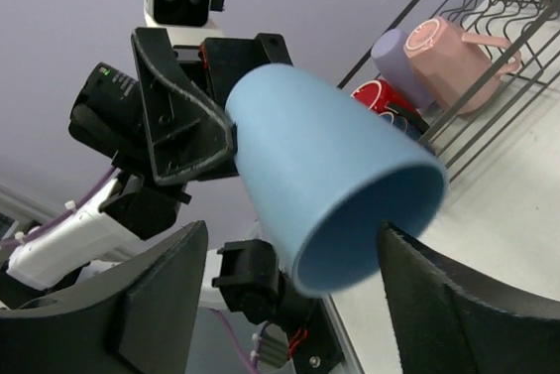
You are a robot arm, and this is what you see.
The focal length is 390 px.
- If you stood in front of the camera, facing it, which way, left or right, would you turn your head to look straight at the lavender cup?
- left
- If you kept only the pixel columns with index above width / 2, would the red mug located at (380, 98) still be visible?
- yes
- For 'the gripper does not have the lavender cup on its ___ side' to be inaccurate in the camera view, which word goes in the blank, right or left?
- right
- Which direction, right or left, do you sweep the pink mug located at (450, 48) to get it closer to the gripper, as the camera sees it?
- left
